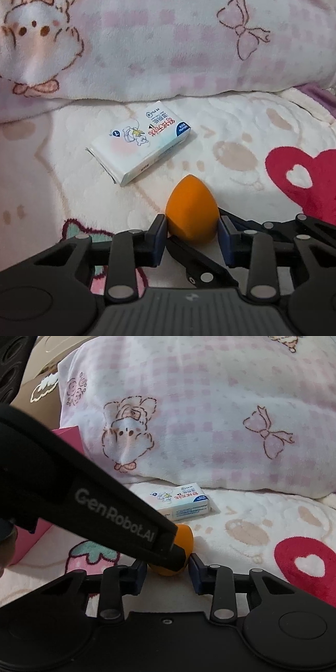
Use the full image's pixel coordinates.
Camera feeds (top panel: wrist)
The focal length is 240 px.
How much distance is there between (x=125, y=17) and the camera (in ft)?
0.615

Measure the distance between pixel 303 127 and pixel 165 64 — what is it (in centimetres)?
19.6

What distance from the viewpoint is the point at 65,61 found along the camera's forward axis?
0.603 ft

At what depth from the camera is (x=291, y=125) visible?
0.279 metres

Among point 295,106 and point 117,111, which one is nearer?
point 117,111

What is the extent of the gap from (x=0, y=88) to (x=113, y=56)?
0.112m

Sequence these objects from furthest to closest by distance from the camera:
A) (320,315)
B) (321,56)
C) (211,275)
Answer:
(321,56) > (211,275) > (320,315)

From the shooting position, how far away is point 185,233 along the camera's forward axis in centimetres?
14.9

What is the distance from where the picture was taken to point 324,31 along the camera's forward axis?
247 mm

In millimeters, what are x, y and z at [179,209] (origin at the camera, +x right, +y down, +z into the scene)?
(7, 26, 154)

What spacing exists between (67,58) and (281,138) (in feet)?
0.796

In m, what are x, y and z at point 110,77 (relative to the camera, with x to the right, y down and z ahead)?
(-0.055, -0.083, 0.210)

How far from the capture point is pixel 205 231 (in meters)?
0.154

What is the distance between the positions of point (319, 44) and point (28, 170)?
0.369 meters

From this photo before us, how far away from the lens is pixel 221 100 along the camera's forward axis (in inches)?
10.52

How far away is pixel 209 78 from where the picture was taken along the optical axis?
24.7 centimetres

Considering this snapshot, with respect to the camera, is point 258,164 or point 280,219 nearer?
point 280,219
